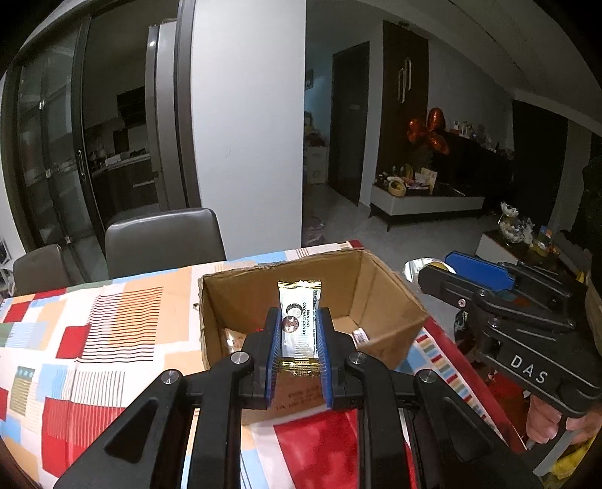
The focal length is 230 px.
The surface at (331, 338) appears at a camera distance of 0.09 metres.
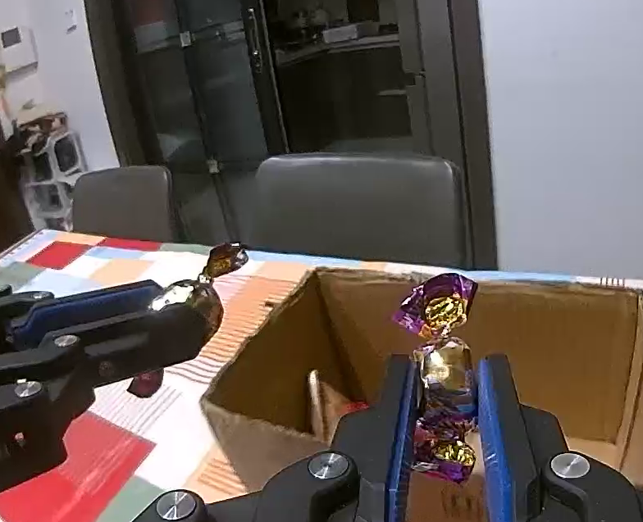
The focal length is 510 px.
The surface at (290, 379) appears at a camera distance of 0.34 metres.
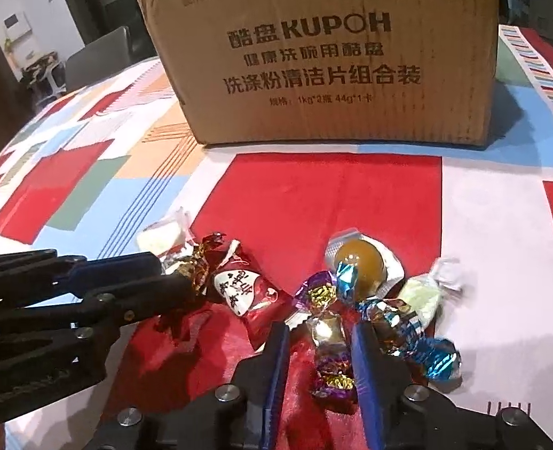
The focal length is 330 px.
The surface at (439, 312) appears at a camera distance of 0.13 metres.
